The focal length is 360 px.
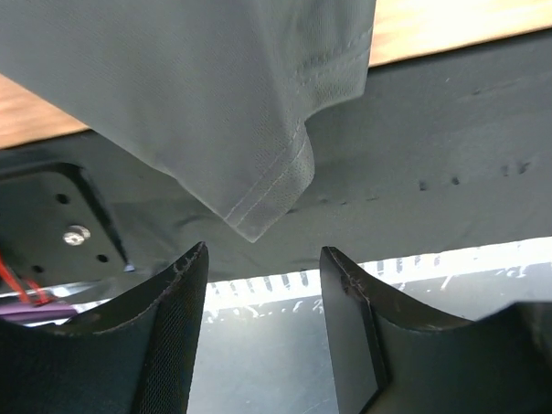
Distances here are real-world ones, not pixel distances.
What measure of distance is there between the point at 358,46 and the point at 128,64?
0.09 meters

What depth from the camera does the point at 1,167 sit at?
0.564ft

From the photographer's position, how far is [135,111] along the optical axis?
0.519ft

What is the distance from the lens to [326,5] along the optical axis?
13.4cm

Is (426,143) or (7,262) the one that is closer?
(426,143)

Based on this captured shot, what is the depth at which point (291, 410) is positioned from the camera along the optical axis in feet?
1.00

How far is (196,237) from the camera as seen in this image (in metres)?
0.20

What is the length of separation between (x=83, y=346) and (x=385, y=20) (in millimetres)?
145

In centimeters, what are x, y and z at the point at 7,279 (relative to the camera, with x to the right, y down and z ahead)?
(-15.7, 4.2, 20.6)

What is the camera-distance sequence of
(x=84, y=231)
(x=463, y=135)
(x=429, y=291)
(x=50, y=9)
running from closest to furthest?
(x=50, y=9) → (x=463, y=135) → (x=84, y=231) → (x=429, y=291)

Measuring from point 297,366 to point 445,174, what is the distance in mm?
179

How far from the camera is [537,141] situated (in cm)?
16.4

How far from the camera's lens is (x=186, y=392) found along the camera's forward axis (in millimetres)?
111

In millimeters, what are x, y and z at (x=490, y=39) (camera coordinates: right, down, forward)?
(85, -66, 142)

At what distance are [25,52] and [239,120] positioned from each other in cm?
9.0

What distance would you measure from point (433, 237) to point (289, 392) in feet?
0.59

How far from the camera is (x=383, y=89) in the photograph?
15.2 centimetres

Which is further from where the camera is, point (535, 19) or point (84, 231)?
point (84, 231)

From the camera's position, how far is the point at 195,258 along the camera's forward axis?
130 millimetres

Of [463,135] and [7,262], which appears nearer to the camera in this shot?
[463,135]

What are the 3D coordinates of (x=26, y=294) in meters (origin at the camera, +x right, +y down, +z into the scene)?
(-0.154, 0.054, 0.217)

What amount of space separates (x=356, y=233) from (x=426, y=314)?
0.378 feet

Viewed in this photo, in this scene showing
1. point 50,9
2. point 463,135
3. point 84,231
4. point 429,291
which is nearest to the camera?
point 50,9
